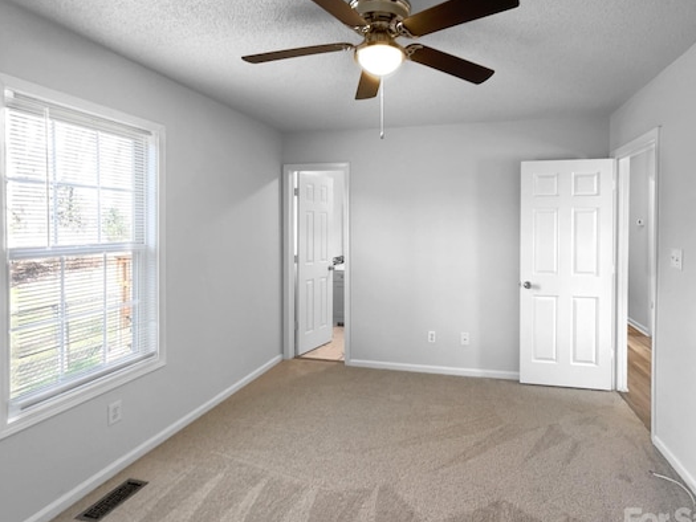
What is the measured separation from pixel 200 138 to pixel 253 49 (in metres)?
1.05

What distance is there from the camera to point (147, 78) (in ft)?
9.92

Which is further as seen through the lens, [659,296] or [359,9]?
[659,296]

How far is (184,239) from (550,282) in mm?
3059

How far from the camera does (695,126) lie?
8.81 ft

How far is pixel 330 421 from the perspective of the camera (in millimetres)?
3565

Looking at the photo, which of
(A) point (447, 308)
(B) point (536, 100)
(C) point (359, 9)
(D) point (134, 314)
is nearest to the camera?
(C) point (359, 9)

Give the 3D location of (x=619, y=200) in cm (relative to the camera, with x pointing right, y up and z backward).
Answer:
(226, 50, -421)

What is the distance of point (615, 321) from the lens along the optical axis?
424 cm

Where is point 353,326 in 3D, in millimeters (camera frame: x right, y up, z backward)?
(51, -665, -5025)

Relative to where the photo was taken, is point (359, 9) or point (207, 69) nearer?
point (359, 9)

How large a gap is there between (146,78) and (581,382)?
4089 mm

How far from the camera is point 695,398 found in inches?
104

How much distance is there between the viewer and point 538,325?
4.40 metres

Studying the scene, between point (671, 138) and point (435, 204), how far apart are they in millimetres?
2086

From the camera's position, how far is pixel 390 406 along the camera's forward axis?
12.8 feet

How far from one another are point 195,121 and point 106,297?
145cm

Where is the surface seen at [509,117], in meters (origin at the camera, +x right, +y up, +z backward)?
(1.42, 1.26, -4.41)

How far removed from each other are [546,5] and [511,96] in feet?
5.01

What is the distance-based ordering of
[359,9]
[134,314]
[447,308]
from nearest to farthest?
[359,9]
[134,314]
[447,308]

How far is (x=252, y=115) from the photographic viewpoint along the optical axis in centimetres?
433

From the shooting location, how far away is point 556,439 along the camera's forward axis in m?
3.27
